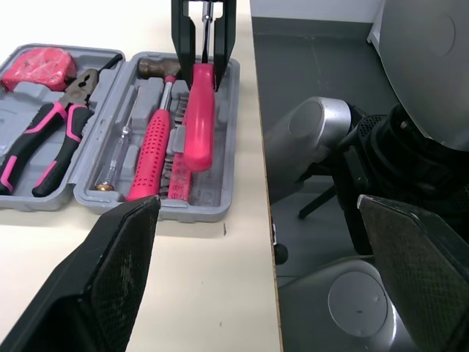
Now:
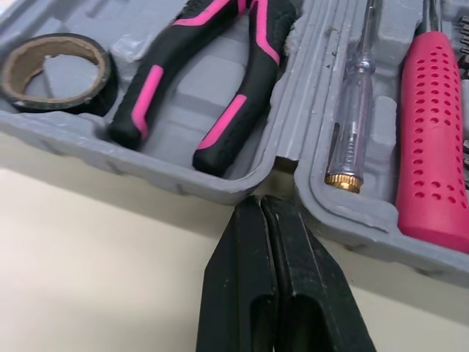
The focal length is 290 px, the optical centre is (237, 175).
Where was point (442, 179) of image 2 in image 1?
[143, 177]
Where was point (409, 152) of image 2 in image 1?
[137, 169]
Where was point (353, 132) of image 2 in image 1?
[111, 165]
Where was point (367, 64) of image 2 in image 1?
[125, 132]
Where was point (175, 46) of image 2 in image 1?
[24, 144]
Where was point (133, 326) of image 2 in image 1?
[10, 271]
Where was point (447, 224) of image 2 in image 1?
[138, 194]
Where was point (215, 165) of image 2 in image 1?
[42, 193]
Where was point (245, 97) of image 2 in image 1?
[56, 161]
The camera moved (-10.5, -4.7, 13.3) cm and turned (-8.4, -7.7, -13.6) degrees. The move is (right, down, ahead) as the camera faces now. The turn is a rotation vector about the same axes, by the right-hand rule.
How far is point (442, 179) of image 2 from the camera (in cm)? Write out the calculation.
Match in image 1: (143, 177)
Lens distortion: small
With the camera's turn undone = (143, 177) rotated by (8.4, 7.7, 13.6) degrees = (190, 118)
Shift in x = 190 - 442 = -252 px
Pixels from centre = 190 - 237 = -47 px
Depth = (focal length * move right - pixels from centre * move ahead) / shift = (290 * (-10.5) - (-47) * 13.3) / (-252) = (-3045 - (-625.1)) / (-252) = -2419.9 / (-252) = 9.6 cm
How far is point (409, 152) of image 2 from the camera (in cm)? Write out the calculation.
Match in image 1: (137, 169)
Lens distortion: small
With the camera's turn undone = (137, 169) rotated by (8.4, 7.7, 13.6) degrees = (186, 109)
Shift in x = 186 - 409 = -223 px
Pixels from centre = 186 - 237 = -51 px
Depth = (focal length * move right - pixels from centre * move ahead) / shift = (290 * (-10.5) - (-51) * 13.3) / (-223) = (-3045 - (-678.3)) / (-223) = -2366.7 / (-223) = 10.6 cm
